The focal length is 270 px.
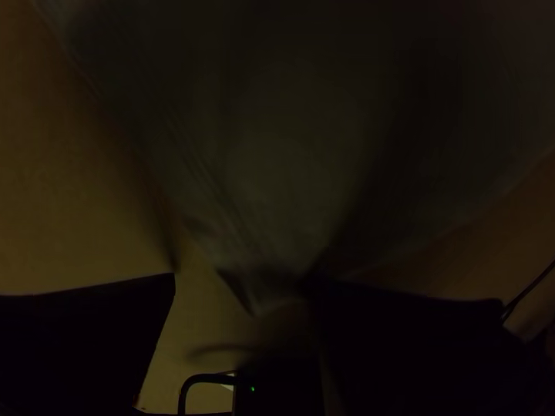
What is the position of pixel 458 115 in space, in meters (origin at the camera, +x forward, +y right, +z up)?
(0.080, 0.070, 0.035)

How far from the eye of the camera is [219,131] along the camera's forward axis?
3.14 inches

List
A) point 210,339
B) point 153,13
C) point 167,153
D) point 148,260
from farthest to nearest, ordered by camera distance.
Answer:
point 210,339 → point 148,260 → point 167,153 → point 153,13

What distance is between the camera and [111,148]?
79mm

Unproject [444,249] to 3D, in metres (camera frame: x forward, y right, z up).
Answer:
(0.118, 0.087, -0.021)

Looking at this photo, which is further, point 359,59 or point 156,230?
point 156,230

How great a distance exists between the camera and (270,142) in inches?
3.26

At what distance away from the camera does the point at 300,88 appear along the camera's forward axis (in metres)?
0.07

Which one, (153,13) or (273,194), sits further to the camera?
(273,194)

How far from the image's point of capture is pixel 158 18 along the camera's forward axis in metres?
0.06

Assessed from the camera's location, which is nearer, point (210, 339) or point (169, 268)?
point (169, 268)

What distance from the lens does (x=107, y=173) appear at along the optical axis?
8.3 centimetres

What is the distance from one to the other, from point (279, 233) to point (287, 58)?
0.204 ft

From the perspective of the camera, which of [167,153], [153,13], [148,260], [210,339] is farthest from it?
[210,339]

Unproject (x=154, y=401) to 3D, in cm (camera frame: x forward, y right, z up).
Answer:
(21.3, -12.7, -21.7)

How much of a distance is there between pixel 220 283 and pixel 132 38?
0.340 feet

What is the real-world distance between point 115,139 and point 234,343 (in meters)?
0.13

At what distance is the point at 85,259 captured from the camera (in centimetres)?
10.3

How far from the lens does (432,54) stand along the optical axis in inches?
2.71

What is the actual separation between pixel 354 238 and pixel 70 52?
0.418ft

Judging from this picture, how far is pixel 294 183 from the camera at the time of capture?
0.09 m

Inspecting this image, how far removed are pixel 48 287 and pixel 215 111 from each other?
150 mm

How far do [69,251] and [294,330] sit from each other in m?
0.13
